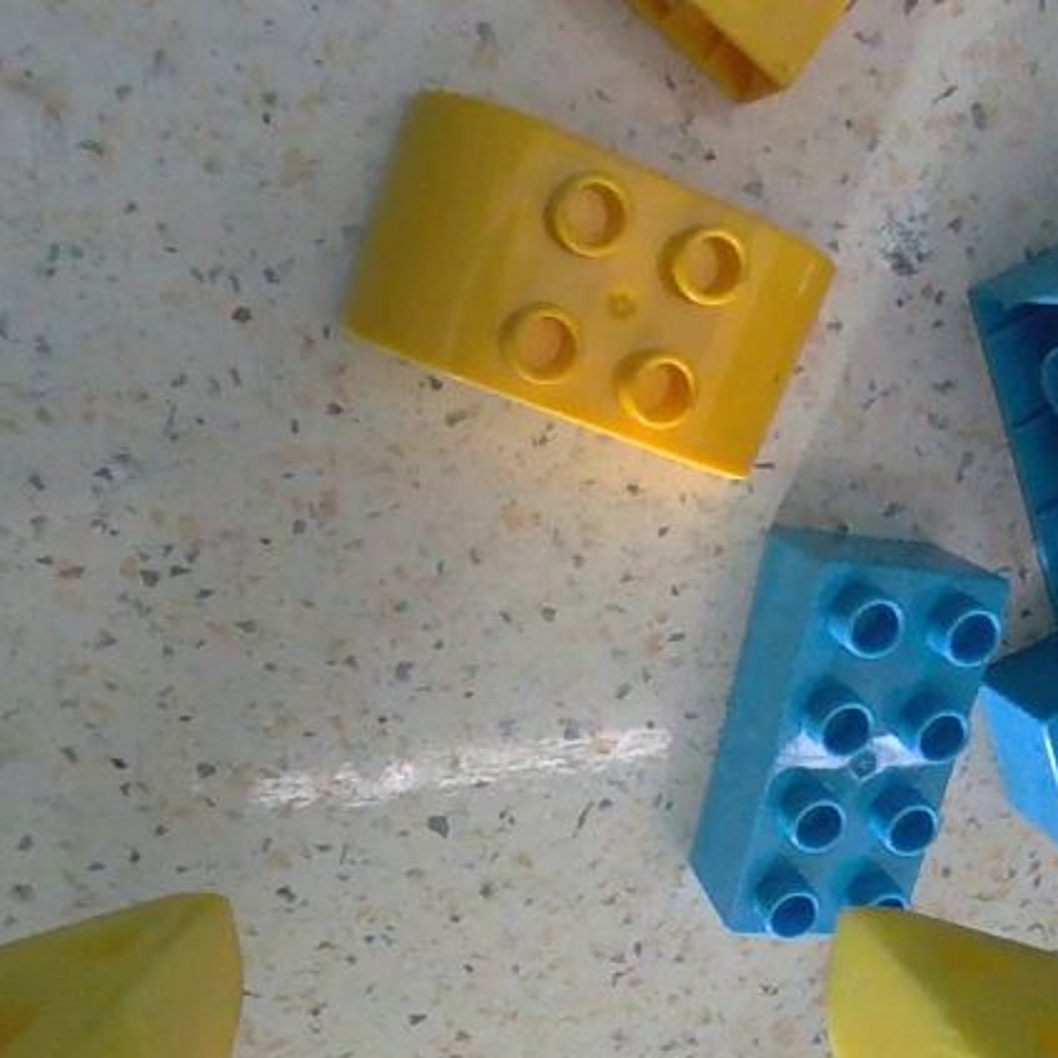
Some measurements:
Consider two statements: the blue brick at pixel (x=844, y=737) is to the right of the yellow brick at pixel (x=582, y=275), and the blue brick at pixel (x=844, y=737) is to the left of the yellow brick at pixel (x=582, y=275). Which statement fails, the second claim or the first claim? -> The second claim
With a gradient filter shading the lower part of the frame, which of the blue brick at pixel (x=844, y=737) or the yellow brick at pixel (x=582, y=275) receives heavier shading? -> The blue brick
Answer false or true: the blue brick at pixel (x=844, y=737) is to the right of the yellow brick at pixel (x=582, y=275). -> True
